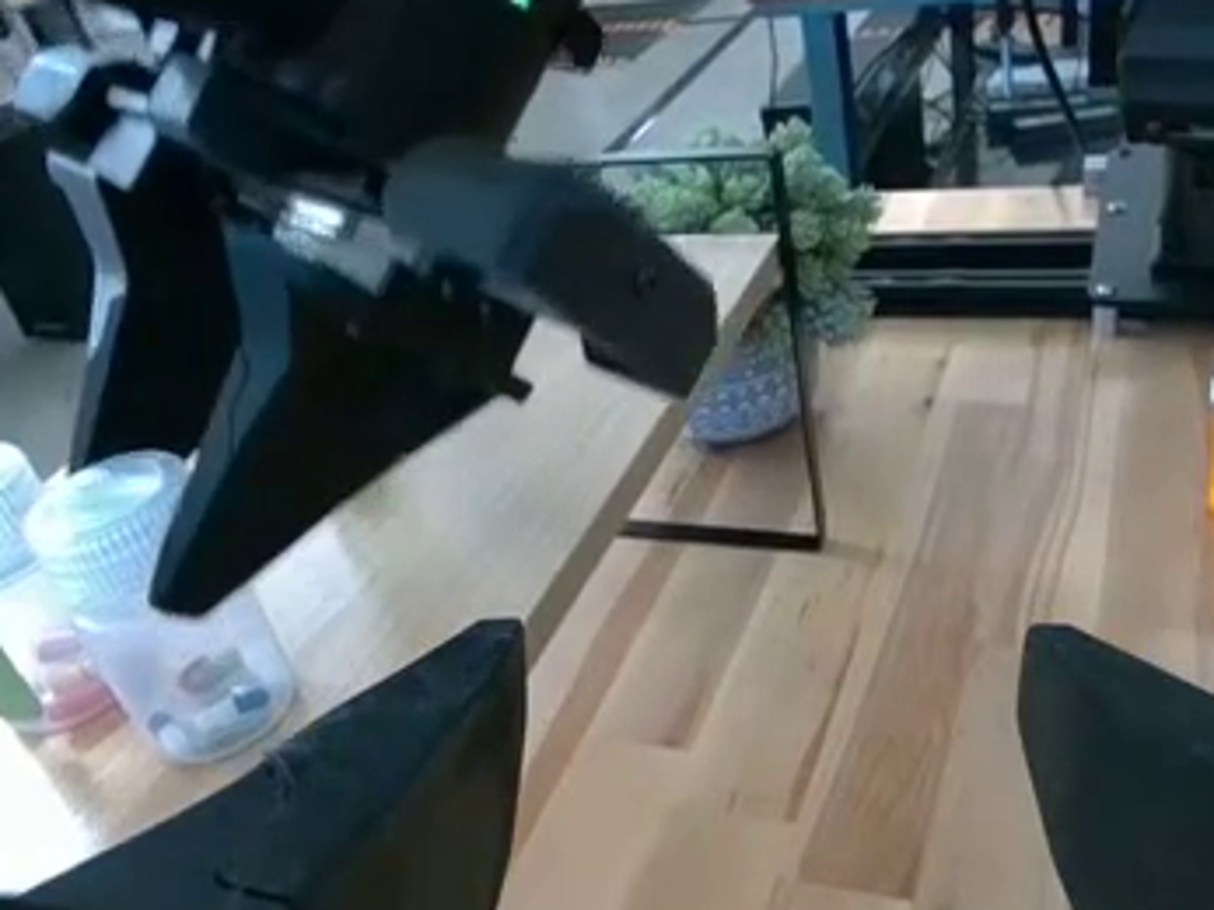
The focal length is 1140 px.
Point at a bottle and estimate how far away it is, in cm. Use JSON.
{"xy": [190, 666], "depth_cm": 23.2}
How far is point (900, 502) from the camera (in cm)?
51.5
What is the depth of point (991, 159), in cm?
256.3
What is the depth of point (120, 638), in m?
0.225
